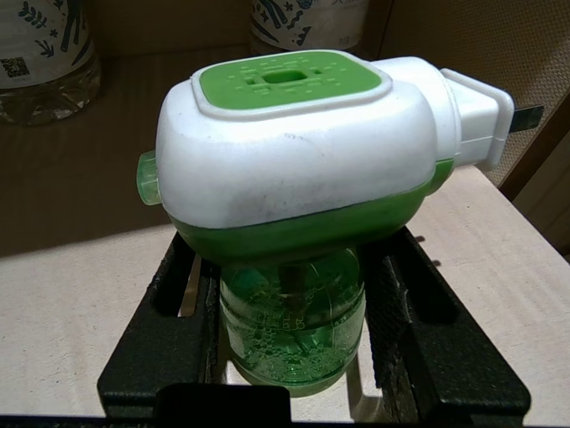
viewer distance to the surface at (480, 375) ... 2.5 inches
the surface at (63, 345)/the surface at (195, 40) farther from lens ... the surface at (195, 40)
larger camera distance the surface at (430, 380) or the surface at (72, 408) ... the surface at (72, 408)
